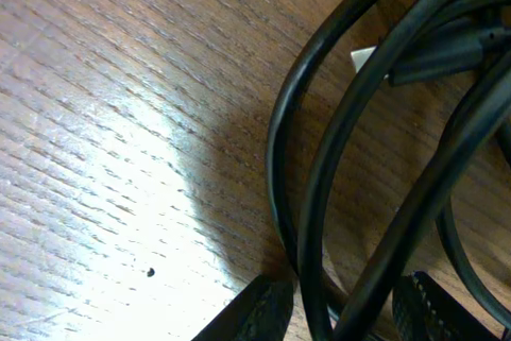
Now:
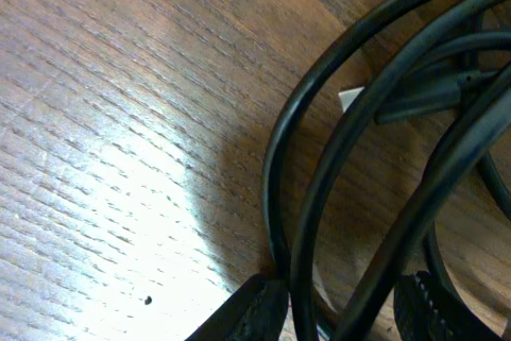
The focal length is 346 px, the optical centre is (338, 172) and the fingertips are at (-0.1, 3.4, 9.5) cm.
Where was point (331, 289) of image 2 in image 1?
[340, 261]
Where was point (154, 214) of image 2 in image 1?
[155, 181]
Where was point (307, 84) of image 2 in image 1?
[318, 42]
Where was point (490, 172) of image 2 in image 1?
[509, 141]
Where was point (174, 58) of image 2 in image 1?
[173, 11]
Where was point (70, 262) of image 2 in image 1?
[68, 232]
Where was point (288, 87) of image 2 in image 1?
[297, 45]
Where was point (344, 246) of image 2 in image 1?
[355, 217]
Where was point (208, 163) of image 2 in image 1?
[211, 126]
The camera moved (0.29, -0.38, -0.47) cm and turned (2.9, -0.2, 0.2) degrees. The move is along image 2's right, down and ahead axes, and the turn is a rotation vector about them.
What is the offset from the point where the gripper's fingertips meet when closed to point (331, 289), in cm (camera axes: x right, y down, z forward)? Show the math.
Match in image 1: (340, 261)
Lens distortion: small
Corrected for the turn = (340, 261) rotated by (-2.9, 0.2, -0.2) degrees = (342, 280)
Parallax in x = 342 - 331 = 11 px
Pixels from centre = 342 - 338 = 4 px
Depth = (focal length * move right - pixels from centre * move ahead) / parallax = (346 * 0.29 - 4 * (-0.47)) / 11 = (100.34 - (-1.88)) / 11 = 102.22 / 11 = 9.3 cm
Right of the camera = (x - centre x) * depth / focal length = (331 - 338) * 9.3 / 346 = -0.2 cm
Down from the camera = (y - centre y) * depth / focal length = (289 - 172) * 9.3 / 346 = 3.1 cm
Offset = (right, down, depth) - fingertips = (-0.2, 3.1, 9.3) - (-0.1, 3.4, 9.5) = (-0.1, -0.3, -0.2) cm
Between the fingers? yes
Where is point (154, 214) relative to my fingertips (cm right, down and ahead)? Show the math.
Match in image 1: (155, 181)
Lens distortion: small
Corrected for the turn = (155, 181) rotated by (-2.9, 0.2, -0.2) degrees = (156, 199)
Parallax in y = 199 - 214 = -15 px
Pixels from centre = 199 - 172 = 27 px
Depth = (focal length * move down - pixels from centre * move ahead) / parallax = (346 * (-0.38) - 27 * (-0.47)) / (-15) = (-131.48 - (-12.69)) / (-15) = -118.79 / (-15) = 7.9 cm
Right of the camera = (x - centre x) * depth / focal length = (154 - 338) * 7.9 / 346 = -4.2 cm
Down from the camera = (y - centre y) * depth / focal length = (214 - 172) * 7.9 / 346 = 1.0 cm
Offset = (right, down, depth) - fingertips = (-4.2, 1.0, 7.9) - (-0.1, 3.4, 9.5) = (-4.1, -2.4, -1.6) cm
Between the fingers? no
